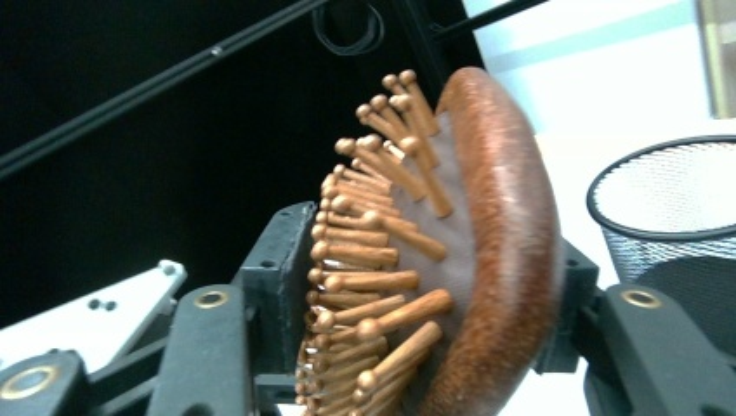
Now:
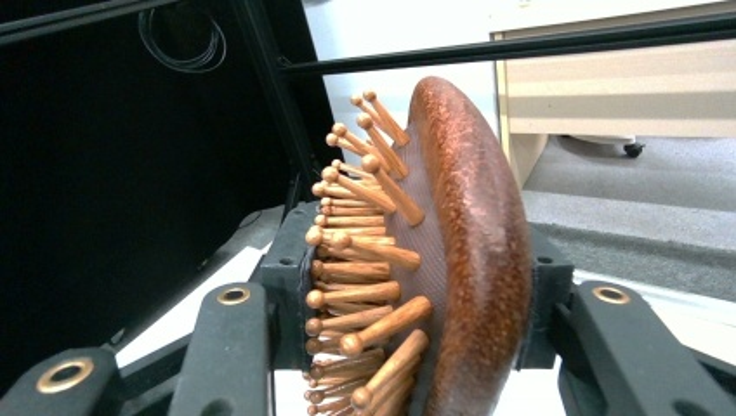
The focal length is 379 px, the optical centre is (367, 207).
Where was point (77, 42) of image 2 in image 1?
[273, 44]
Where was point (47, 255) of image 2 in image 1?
[266, 219]
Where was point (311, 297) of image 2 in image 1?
moved
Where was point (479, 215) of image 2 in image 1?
moved
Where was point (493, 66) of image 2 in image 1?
out of view
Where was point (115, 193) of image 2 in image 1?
[306, 167]
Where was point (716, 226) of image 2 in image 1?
out of view
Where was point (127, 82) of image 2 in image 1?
[308, 72]
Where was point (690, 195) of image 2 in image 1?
out of view
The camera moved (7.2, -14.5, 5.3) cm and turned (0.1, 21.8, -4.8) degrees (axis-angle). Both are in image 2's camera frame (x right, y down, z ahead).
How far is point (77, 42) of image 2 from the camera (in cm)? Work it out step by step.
Same point in image 1: (273, 44)
Lens distortion: small
Corrected for the turn = (273, 44) rotated by (-0.1, -21.8, 4.8) degrees = (113, -1)
Disparity in y = -1 - 42 = -43 px
Pixels from centre = -1 - 207 = -208 px
Depth = (focal length * move down - pixels from centre * move ahead) / disparity = (379 * (-14.5) - (-208) * 5.3) / (-43) = (-5495.5 - (-1102.4)) / (-43) = -4393.1 / (-43) = 102.2 cm
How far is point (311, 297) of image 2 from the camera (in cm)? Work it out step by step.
Same point in image 1: it moved, so can't triangulate
Estimated depth ~ 8.1 cm
